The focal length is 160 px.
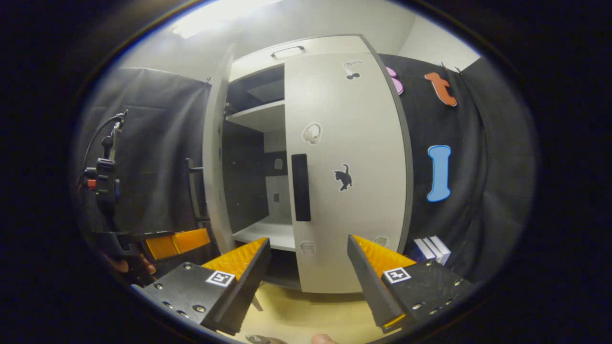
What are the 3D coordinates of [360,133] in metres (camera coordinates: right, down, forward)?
(0.110, -0.097, 0.291)

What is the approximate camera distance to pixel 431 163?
0.50m

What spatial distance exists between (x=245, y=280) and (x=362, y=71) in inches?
18.19

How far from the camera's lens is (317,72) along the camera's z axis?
31.7cm

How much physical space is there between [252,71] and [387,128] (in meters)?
0.46

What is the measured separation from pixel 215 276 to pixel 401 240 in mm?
349

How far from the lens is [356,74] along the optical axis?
0.29m

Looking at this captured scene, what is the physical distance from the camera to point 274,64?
14.15 inches

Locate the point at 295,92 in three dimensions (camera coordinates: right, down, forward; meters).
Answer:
(-0.030, -0.236, 0.336)

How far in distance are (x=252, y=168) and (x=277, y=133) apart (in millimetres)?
217

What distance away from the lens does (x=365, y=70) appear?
28.1cm

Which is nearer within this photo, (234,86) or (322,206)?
(322,206)

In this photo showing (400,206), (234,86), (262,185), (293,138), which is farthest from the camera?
(262,185)

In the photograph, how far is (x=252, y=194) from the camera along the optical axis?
1.934ft

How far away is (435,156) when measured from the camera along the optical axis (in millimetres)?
490

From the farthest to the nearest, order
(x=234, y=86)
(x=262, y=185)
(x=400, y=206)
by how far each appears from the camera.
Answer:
(x=262, y=185) → (x=234, y=86) → (x=400, y=206)

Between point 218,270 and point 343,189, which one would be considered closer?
point 218,270

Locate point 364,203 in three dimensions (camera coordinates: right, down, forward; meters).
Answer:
(0.118, 0.067, 0.293)

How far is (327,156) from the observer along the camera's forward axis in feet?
1.03

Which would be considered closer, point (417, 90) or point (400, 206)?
point (400, 206)

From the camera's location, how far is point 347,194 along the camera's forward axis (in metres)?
0.30

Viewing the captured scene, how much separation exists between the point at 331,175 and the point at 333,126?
11.9 centimetres

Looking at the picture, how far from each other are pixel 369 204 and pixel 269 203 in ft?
1.73
